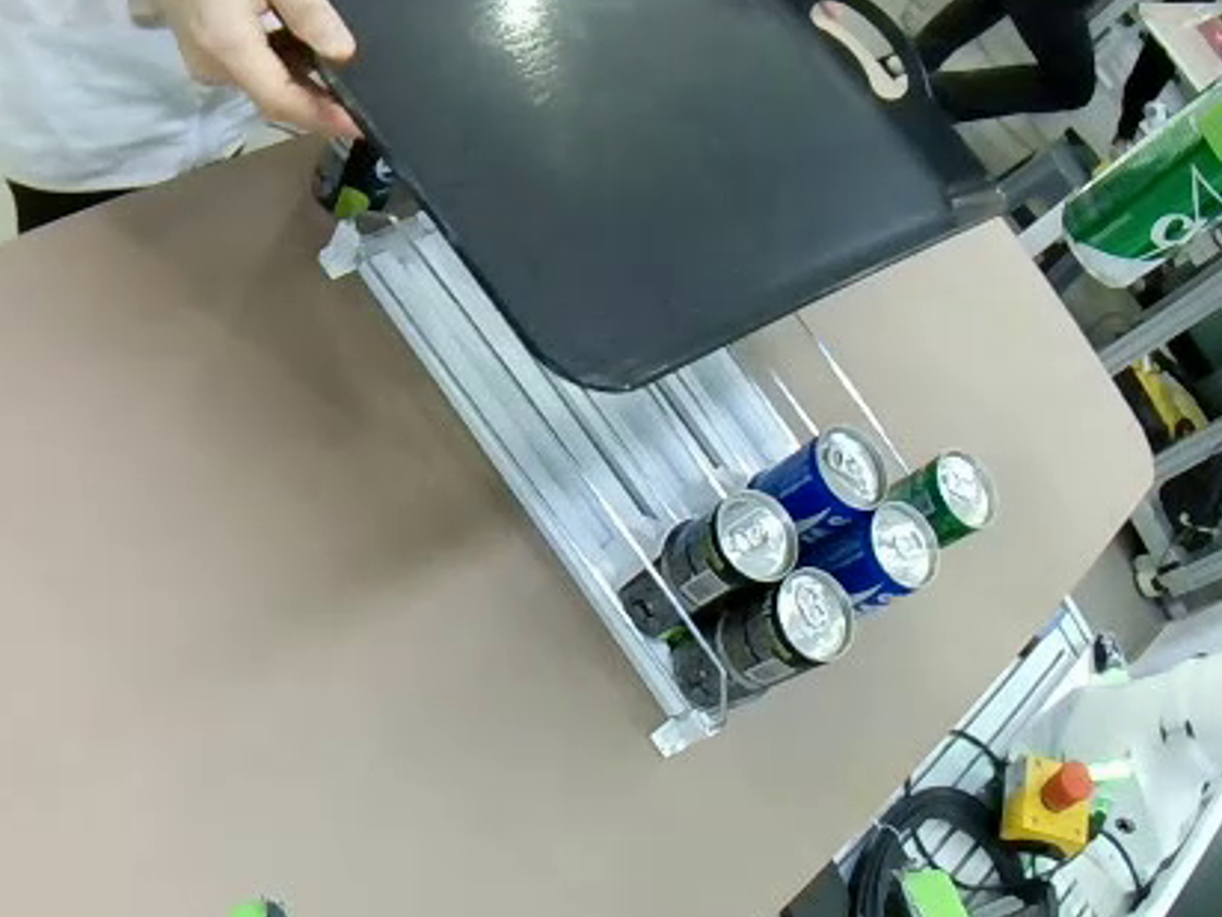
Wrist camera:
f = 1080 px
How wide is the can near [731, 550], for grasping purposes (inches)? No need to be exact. Maybe 2 in.
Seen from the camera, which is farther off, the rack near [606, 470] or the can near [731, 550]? Probably the rack.
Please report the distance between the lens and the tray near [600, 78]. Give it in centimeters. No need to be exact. It's roughly 53 cm from the lens.
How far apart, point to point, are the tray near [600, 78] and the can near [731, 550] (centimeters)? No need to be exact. 26 cm or so.
